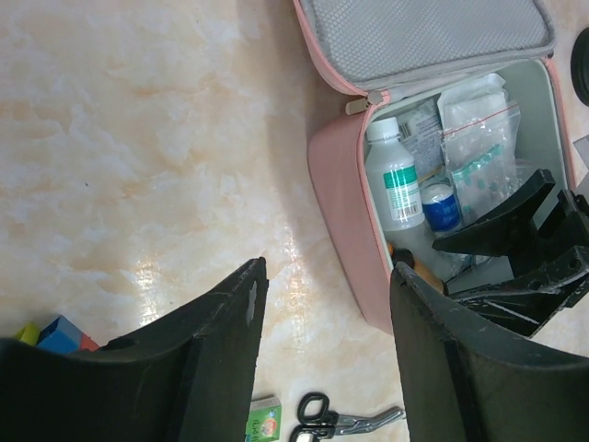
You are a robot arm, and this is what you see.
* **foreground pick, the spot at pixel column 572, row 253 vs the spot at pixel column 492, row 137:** The spot at pixel column 572, row 253
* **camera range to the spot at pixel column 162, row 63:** 31 centimeters
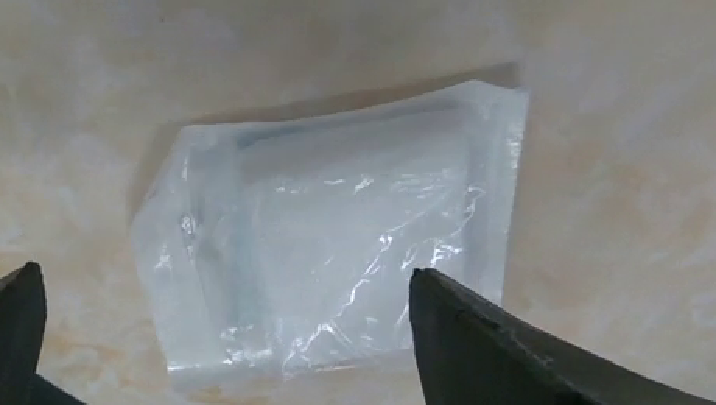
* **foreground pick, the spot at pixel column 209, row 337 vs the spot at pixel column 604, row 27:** The spot at pixel column 604, row 27
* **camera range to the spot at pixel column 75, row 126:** 16 centimeters
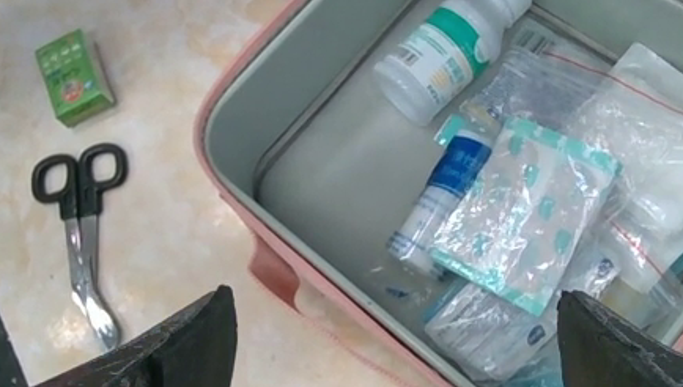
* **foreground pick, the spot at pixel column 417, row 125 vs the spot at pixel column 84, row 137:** The spot at pixel column 417, row 125
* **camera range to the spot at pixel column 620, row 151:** 35 centimeters
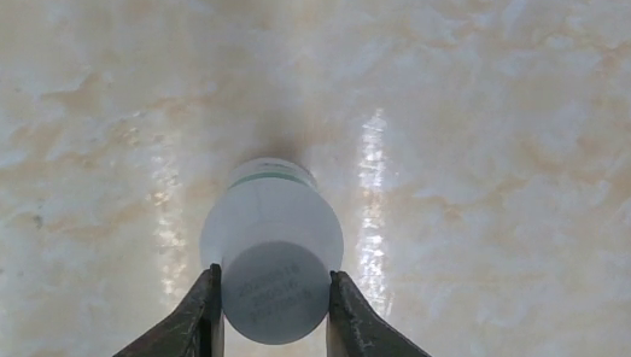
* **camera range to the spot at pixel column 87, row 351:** 25 centimeters
